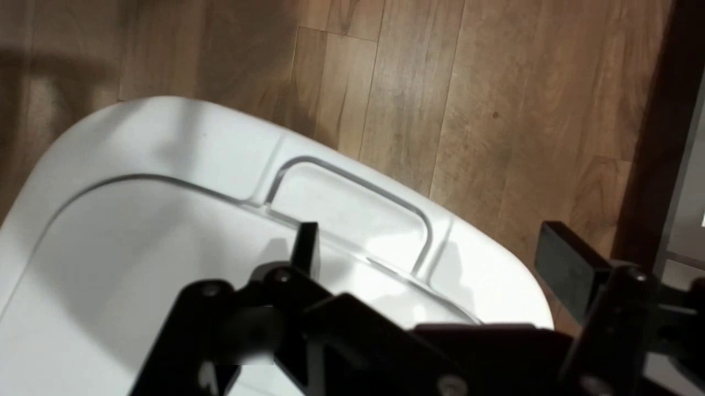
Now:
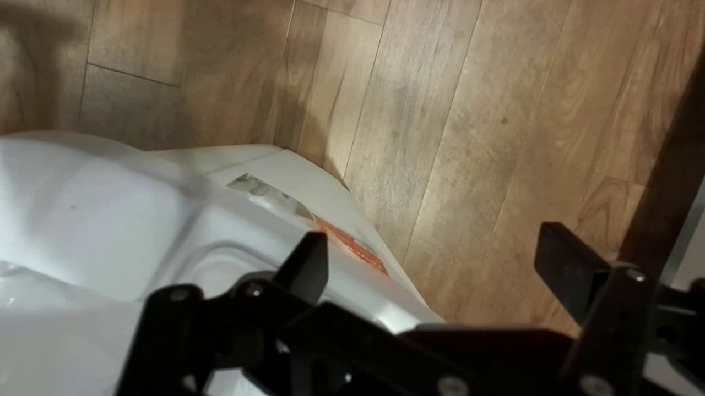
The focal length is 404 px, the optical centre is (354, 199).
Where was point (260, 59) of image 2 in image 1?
[271, 81]
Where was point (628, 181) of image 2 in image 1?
[615, 158]
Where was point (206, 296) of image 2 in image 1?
on the gripper
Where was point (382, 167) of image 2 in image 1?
[389, 167]
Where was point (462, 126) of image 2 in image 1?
[458, 123]
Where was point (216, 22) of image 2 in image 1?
[229, 53]
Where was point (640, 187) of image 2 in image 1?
[627, 163]
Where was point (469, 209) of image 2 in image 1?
[473, 199]
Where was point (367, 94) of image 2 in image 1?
[369, 103]
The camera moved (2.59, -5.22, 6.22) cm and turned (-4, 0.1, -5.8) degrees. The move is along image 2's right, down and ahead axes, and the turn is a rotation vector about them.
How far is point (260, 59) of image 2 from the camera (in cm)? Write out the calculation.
Match in image 1: (271, 81)
Lens distortion: small
With the camera's turn undone = (271, 81) rotated by (4, -0.1, 5.8) degrees = (282, 42)
Disparity in x = 282 − 260 = 22 px
Pixels from centre = 282 − 354 = -72 px
Depth = (focal length × move right − pixels from centre × move ahead) / disparity = (404 × 2.59 − (-72) × 6.22) / 22 = (1046.36 − (-447.84)) / 22 = 1494.2 / 22 = 67.9 cm
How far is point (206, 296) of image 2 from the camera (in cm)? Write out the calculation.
Match in image 1: it moves with the camera, so can't triangulate
Depth by eye ≈ 10.4 cm
